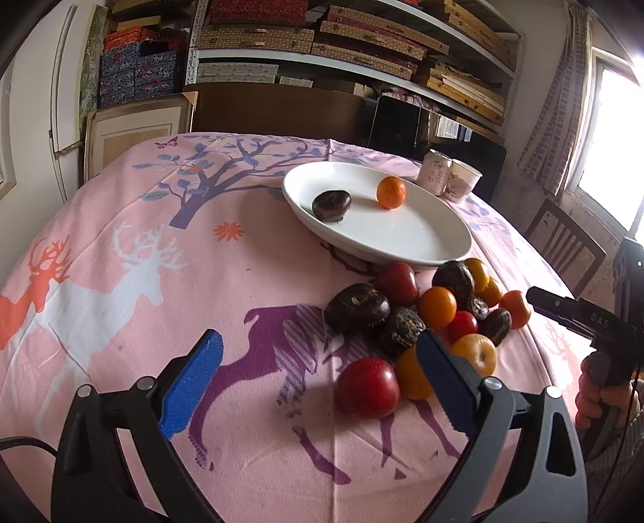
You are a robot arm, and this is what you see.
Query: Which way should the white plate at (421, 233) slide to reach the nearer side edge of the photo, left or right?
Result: right
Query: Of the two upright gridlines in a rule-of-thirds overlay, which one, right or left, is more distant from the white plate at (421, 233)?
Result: left
